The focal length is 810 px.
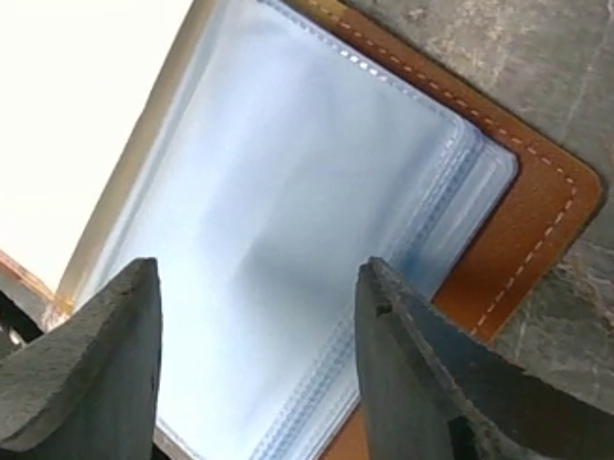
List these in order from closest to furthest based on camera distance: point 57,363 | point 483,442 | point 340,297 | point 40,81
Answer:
point 483,442, point 57,363, point 340,297, point 40,81

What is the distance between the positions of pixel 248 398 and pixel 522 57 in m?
0.093

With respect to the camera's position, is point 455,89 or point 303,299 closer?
point 455,89

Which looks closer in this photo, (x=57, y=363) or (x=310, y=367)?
(x=57, y=363)

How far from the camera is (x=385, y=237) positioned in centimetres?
16.1

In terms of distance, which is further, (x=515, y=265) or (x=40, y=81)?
(x=40, y=81)

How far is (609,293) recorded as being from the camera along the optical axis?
0.470 feet

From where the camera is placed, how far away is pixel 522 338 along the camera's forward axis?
0.499 feet

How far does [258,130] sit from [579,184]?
0.065 metres

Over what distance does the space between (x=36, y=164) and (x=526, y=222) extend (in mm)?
123

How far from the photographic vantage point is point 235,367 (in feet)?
0.598

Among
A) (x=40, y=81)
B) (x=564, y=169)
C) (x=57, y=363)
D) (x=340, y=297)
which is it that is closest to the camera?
(x=57, y=363)

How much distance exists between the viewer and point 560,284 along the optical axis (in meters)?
0.147

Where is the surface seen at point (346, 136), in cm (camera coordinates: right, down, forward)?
(0.8, -1.9, 16.1)

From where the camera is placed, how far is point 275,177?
0.170 m

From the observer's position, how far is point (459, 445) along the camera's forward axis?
0.230ft

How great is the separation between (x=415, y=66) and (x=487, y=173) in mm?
24

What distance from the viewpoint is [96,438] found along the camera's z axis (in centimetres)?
8.6

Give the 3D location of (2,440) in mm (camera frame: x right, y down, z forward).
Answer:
(-26, 18, 70)

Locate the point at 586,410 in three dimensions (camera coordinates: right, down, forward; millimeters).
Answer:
(28, 18, 83)

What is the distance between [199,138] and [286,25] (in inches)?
1.26

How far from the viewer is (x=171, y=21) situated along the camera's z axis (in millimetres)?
175
